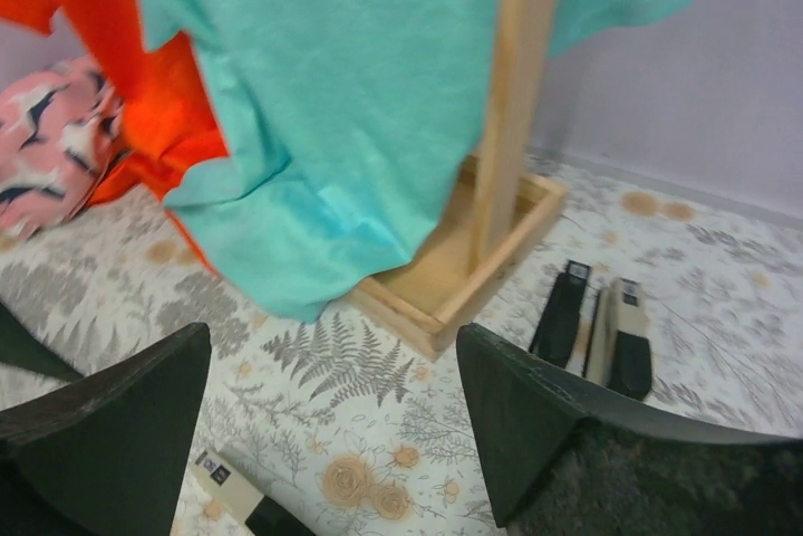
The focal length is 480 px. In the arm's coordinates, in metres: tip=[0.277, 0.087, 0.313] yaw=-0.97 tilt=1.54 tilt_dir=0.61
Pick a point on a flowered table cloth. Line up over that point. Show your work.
Flowered table cloth: at (336, 418)
Spot straight below the gripper: (390, 529)
Offset right in the image ~ -0.044 m
Offset up in the image ~ 0.095 m
Image right, in the arm's axes = (cos(yaw), sin(yaw)) = (cos(-0.97), sin(-0.97)) = (0.565, -0.825)
Image up, in the arm's axes = (-sin(yaw), cos(yaw)) = (0.825, 0.565)
Move = offset right * image right + offset up * image up = -0.044 * (0.565, -0.825) + 0.095 * (0.825, 0.565) = (0.054, 0.090) m
Target = tip + move = (0.277, 0.087) + (0.054, 0.090) = (0.331, 0.177) m
Distance to move = sqrt(0.054**2 + 0.090**2) = 0.105 m
Lined up before the move (within 0.02 m)? 0.105 >= 0.02, so no
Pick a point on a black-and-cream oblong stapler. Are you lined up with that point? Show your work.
Black-and-cream oblong stapler: at (618, 363)
Spot straight below the gripper: (390, 529)
Offset right in the image ~ 0.191 m
Offset up in the image ~ 0.102 m
Image right, in the arm's axes = (cos(yaw), sin(yaw)) = (cos(-0.97), sin(-0.97)) = (0.565, -0.825)
Image up, in the arm's axes = (-sin(yaw), cos(yaw)) = (0.825, 0.565)
Move = offset right * image right + offset up * image up = 0.191 * (0.565, -0.825) + 0.102 * (0.825, 0.565) = (0.192, -0.100) m
Target = tip + move = (0.277, 0.087) + (0.192, -0.100) = (0.469, -0.013) m
Distance to move = sqrt(0.192**2 + (-0.100)**2) = 0.216 m
Lined up (within 0.02 m)? 0.216 >= 0.02, so no
